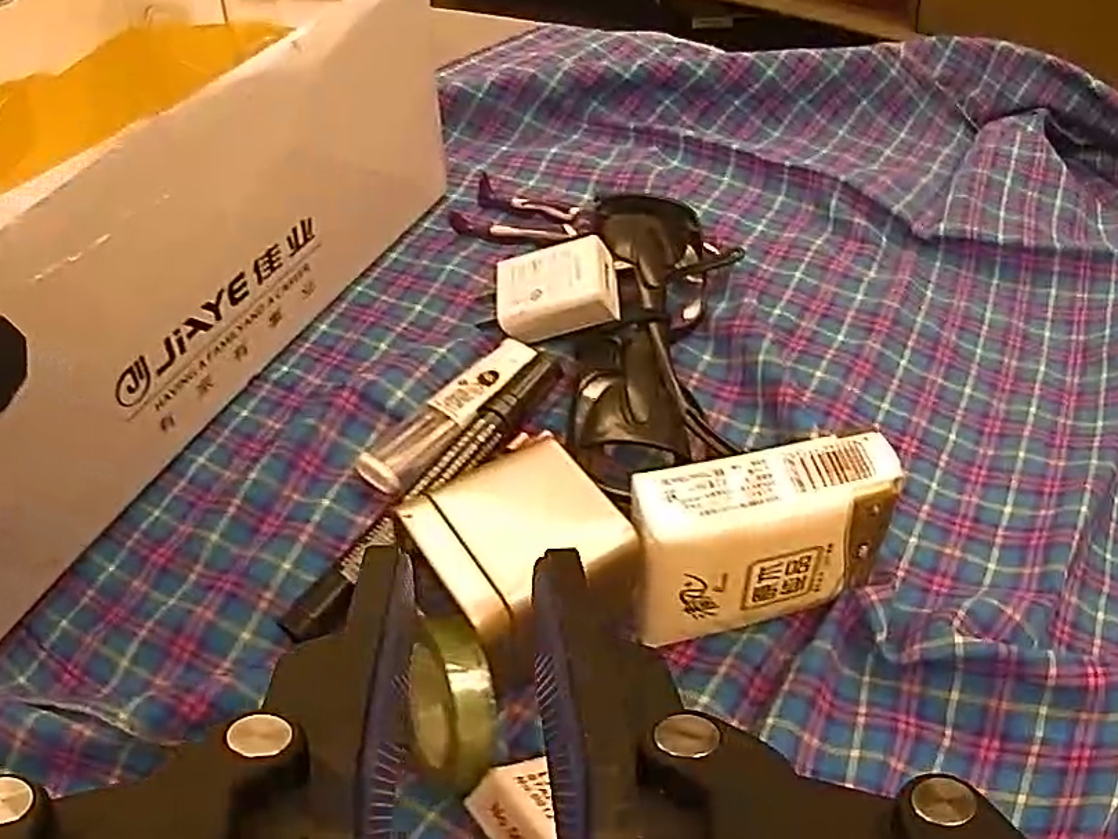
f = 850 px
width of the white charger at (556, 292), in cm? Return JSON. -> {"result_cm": 4.6}
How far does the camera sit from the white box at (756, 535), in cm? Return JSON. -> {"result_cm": 20.9}
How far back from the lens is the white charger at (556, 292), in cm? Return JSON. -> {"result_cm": 31.6}
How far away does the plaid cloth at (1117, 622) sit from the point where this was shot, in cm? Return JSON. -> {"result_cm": 21.4}
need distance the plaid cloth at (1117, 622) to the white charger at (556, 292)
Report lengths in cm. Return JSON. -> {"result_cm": 24.0}
